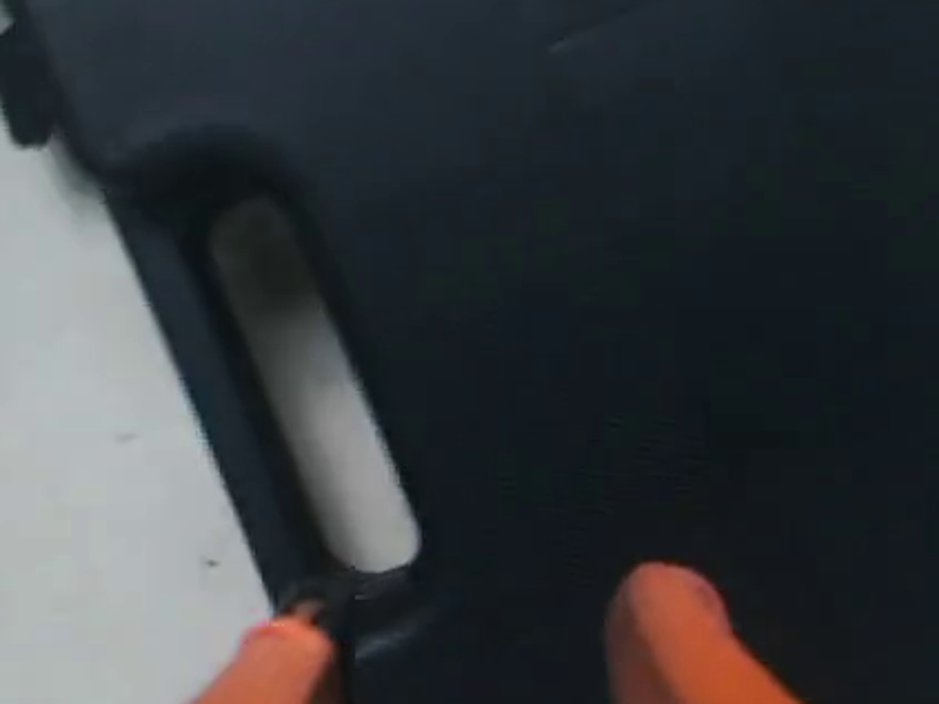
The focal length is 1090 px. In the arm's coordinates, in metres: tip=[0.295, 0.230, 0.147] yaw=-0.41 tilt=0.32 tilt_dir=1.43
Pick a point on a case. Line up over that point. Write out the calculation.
Case: pixel (786, 280)
Where the gripper would land: (525, 500)
Error right in the image ≈ 0.050 m
Error up in the image ≈ 0.045 m
Image right, in the arm's axes = (cos(yaw), sin(yaw)) = (cos(-0.41), sin(-0.41)) = (0.917, -0.399)
Image up, in the arm's axes = (-sin(yaw), cos(yaw)) = (0.399, 0.917)
Move = error right · image right + error up · image up = 0.050 · (0.917, -0.399) + 0.045 · (0.399, 0.917) = (0.064, 0.021) m
Target = tip + move = (0.295, 0.230) + (0.064, 0.021) = (0.359, 0.251) m
Distance to move = √(0.064² + 0.021²) = 0.067 m
Lined up before moving (within 0.02 m)? 0.067 ≥ 0.02, so no
